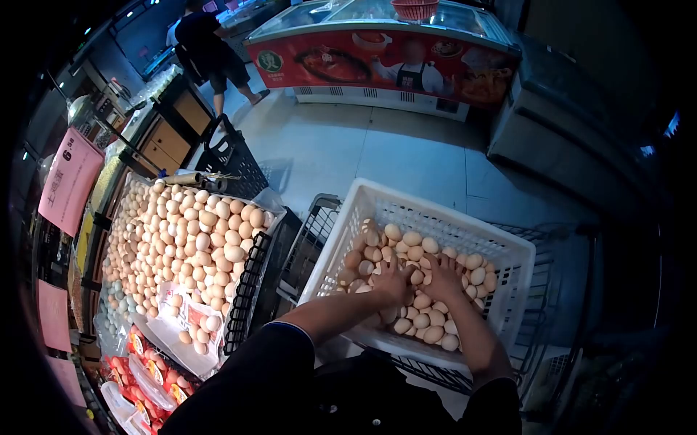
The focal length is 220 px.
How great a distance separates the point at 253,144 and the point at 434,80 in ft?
5.218

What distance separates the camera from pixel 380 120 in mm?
1702

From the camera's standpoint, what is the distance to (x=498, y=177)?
130.4 cm

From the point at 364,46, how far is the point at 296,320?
4.767ft

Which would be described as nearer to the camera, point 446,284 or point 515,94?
point 446,284

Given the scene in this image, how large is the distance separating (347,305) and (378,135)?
5.025 feet

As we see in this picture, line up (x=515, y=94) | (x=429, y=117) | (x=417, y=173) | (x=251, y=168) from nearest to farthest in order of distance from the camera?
(x=515, y=94) → (x=251, y=168) → (x=417, y=173) → (x=429, y=117)

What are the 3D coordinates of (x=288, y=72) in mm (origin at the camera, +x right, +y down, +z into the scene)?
(-485, -1061, 1419)

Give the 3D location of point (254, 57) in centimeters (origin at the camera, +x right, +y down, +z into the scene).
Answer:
(-76.1, -120.4, 131.9)

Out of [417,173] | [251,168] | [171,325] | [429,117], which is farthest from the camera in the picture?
[429,117]

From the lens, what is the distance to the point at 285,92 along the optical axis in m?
2.000

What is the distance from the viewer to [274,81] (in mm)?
1544

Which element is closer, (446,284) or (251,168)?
(446,284)

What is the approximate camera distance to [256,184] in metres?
1.371

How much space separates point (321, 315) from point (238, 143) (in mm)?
1089

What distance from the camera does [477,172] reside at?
1.364 m

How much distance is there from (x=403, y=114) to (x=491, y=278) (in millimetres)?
1574

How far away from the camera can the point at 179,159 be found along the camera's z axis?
66.13 inches

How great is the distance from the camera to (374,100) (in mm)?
1667

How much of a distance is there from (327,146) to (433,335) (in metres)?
1.526

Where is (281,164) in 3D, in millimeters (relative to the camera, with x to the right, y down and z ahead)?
(-548, -360, 1657)

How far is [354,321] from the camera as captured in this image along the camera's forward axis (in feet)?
1.140

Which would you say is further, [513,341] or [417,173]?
[417,173]
